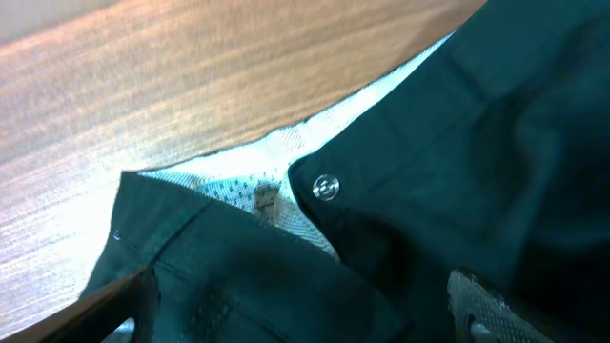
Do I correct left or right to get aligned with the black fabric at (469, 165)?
Confirmed: right.
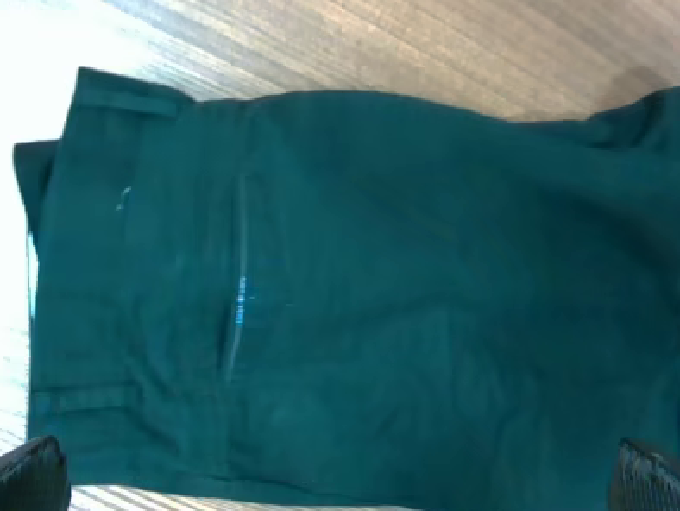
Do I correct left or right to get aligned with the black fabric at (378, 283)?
Confirmed: right.
